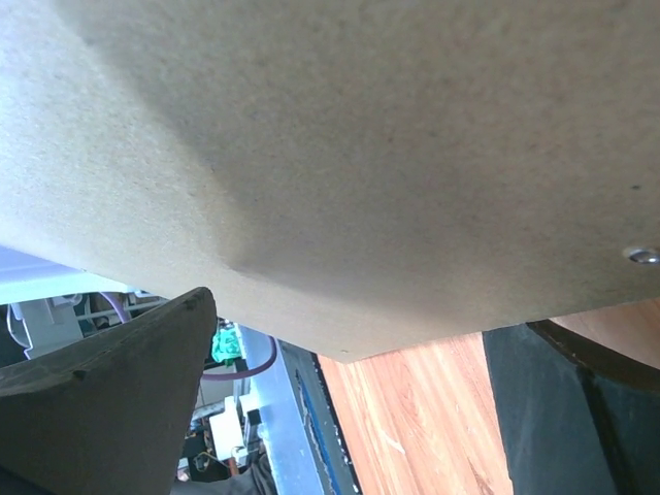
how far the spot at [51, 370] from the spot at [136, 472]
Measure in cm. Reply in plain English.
Close to 3 cm.
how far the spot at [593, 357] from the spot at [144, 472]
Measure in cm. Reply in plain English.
Close to 10 cm.
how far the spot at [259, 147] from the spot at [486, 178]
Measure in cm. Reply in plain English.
Close to 4 cm.
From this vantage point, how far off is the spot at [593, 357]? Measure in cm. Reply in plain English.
Depth: 8 cm.
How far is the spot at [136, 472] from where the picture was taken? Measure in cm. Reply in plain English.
I'd estimate 10 cm.
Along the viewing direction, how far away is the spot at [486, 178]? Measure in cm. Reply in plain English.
Somewhere near 6 cm.
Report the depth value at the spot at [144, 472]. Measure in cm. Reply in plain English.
About 10 cm from the camera.
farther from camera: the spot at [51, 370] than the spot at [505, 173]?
yes
